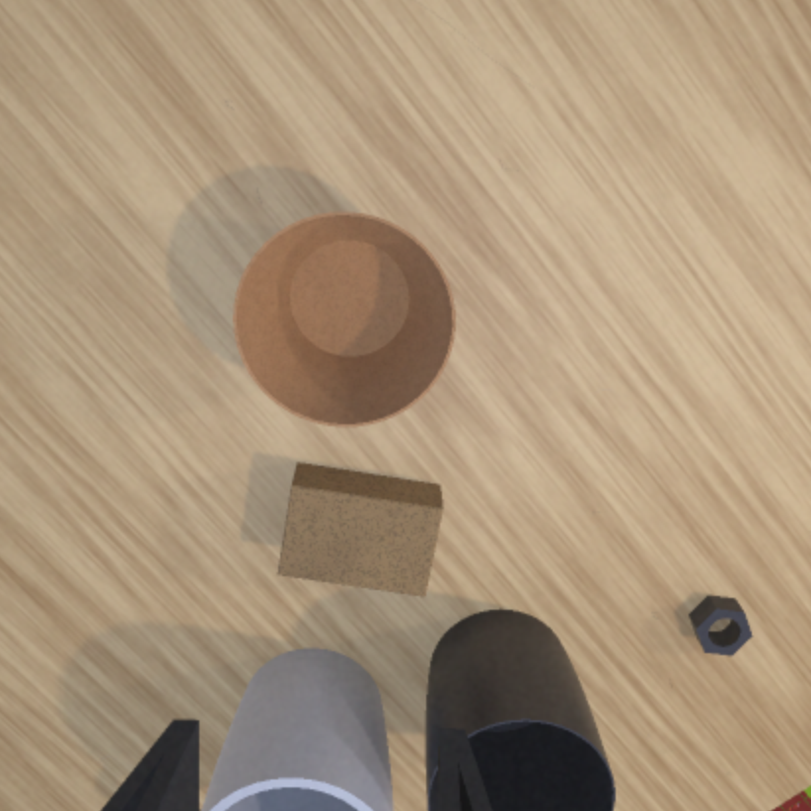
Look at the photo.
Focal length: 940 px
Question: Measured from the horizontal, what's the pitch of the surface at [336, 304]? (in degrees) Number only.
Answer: 0

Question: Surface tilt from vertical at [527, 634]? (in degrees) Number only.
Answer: 5

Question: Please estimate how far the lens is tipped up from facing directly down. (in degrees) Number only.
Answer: 20

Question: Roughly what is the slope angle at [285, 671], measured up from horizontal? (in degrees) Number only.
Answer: 84

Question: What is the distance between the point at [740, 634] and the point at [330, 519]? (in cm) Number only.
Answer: 21.9

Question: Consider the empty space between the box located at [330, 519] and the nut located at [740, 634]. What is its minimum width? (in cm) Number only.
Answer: 14.1

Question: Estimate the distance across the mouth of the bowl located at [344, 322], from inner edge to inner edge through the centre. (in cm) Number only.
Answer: 9.1

